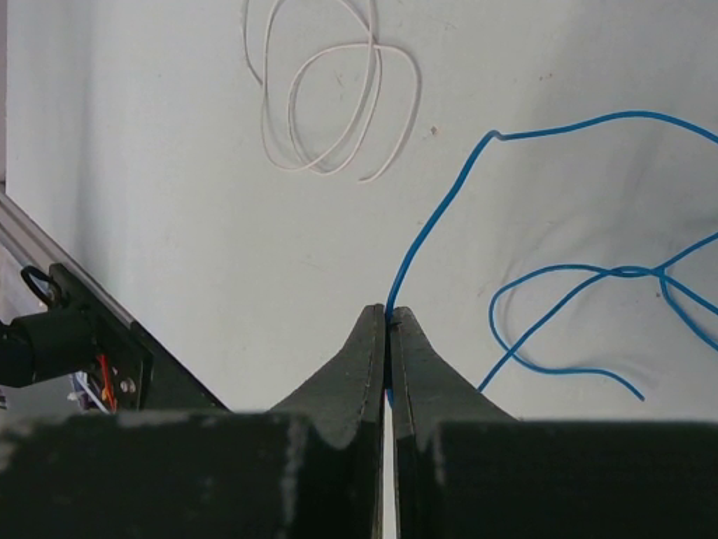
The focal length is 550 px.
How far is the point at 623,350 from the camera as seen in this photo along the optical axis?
219 millimetres

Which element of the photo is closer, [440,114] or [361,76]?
[440,114]

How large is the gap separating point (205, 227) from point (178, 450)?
392 mm

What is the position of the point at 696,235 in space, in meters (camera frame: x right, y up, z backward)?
(0.125, 0.012, -0.194)

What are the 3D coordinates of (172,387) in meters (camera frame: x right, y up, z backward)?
(-0.155, -0.098, -0.471)

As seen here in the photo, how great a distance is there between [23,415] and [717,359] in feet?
2.67

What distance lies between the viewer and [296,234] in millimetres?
343

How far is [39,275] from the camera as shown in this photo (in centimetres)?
60.8

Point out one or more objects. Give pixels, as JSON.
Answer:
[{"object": "pale cable", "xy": [339, 48]}, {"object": "blue cable", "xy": [598, 122]}]

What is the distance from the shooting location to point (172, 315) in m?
0.46

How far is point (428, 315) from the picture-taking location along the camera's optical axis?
28.3 centimetres

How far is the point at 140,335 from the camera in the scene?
19.67 inches

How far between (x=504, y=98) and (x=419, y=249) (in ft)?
0.28

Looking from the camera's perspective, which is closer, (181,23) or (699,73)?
(699,73)

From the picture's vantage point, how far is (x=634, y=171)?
205 mm

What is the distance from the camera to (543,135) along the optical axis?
0.23m

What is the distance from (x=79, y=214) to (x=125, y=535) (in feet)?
1.94

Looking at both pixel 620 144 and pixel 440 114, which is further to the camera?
pixel 440 114
